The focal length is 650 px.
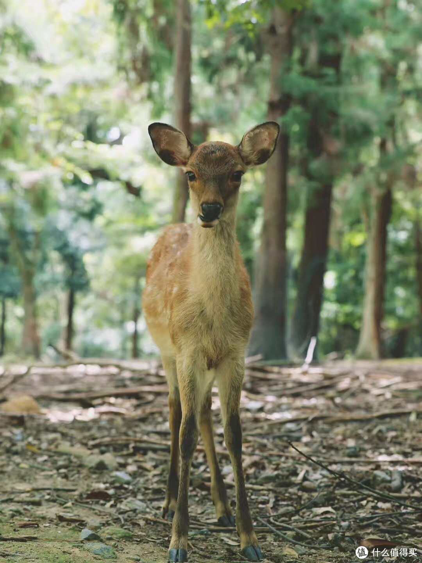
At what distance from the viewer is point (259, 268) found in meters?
12.2

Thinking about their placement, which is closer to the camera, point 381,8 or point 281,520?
point 281,520

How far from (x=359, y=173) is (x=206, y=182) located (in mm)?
12717

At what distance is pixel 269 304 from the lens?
12.1m

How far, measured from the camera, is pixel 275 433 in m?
6.26

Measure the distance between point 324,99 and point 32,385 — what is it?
26.1 ft

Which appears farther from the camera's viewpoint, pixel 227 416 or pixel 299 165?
pixel 299 165

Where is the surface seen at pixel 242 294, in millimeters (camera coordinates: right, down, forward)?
(197, 81, 4125)

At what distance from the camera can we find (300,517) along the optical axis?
14.1 feet

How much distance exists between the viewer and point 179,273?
170 inches

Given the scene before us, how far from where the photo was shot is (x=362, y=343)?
17.1m

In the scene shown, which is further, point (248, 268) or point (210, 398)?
point (248, 268)

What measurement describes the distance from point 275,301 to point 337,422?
218 inches

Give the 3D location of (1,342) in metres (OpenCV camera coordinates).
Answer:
(-7.50, 2.19, 23.30)

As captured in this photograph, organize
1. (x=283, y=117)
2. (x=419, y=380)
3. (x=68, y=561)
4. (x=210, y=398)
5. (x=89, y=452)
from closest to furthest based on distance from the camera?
(x=68, y=561)
(x=210, y=398)
(x=89, y=452)
(x=419, y=380)
(x=283, y=117)

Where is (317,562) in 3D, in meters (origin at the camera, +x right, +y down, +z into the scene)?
(0.57, 1.52, 3.51)

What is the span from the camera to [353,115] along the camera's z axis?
1320cm

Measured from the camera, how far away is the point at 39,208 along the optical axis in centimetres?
1528

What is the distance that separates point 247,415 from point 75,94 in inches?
398

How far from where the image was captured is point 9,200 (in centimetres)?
1541

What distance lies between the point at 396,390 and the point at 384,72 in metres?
10.9

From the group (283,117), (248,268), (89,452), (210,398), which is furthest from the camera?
(248,268)

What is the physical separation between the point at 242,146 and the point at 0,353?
67.1 feet
